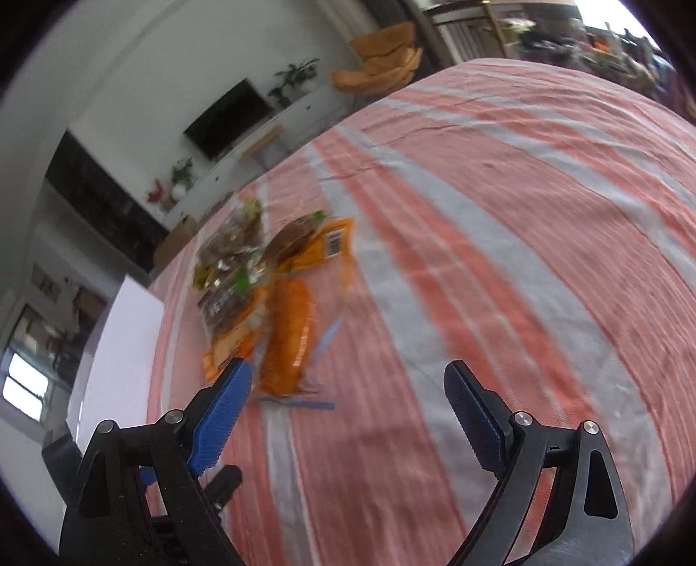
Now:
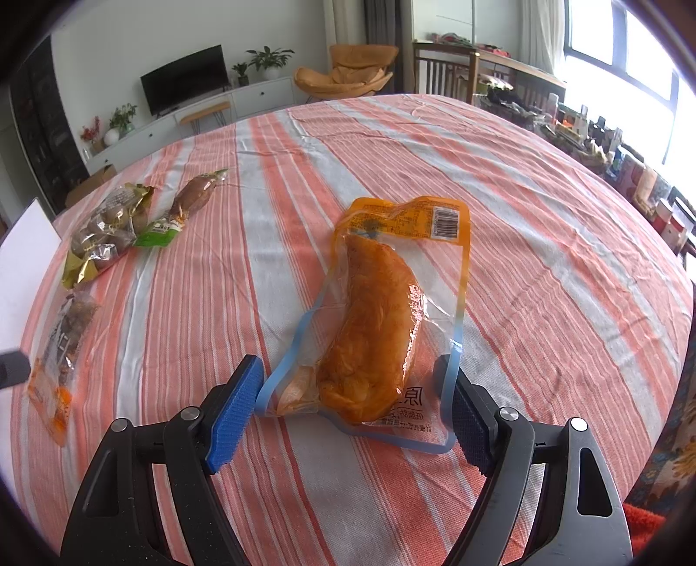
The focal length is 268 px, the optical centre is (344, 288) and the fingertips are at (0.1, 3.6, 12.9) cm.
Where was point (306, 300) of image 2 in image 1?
[435, 325]
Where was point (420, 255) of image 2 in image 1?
[530, 254]
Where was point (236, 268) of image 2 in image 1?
[360, 306]
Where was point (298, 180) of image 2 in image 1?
[389, 196]
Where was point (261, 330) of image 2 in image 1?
[400, 362]
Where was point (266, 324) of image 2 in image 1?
[404, 355]
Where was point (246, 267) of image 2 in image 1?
[370, 302]
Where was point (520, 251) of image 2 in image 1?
[617, 223]
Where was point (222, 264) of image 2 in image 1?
[345, 304]
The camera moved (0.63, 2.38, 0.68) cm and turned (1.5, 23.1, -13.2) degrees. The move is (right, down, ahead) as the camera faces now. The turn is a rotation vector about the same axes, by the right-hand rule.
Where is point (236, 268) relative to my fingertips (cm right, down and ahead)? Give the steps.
In image 1: (360, 306)
Lens distortion: small
Without the rotation = (360, 306) rotated by (-1.5, -23.1, 13.2) degrees = (243, 305)
Parallax in y = 305 - 268 = 37 px
Pixels from centre = 305 - 288 = 17 px
Depth = (focal length × move down - pixels from centre × move ahead) / parallax = (268 × 2.38 - 17 × 0.68) / 37 = (637.84 - 11.56) / 37 = 626.28 / 37 = 16.9 cm
Right of the camera ≈ -7.3 cm
Down from the camera ≈ -1.3 cm
From the fingertips = (right, down, depth) - fingertips = (-7.3, -1.3, 16.9) - (0.1, 3.6, 12.9) = (-7.4, -4.9, 4.0) cm
Between the fingers? no
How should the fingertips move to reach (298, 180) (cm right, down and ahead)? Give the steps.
In image 1: (389, 196)
Lens distortion: too large to triangulate
Estimated depth ≈ 24.5 cm
Right of the camera ≈ -4.6 cm
Down from the camera ≈ -10.6 cm
From the fingertips = (right, down, depth) - fingertips = (-4.6, -10.6, 24.5) - (0.1, 3.6, 12.9) = (-4.7, -14.2, 11.6) cm
Between the fingers? no
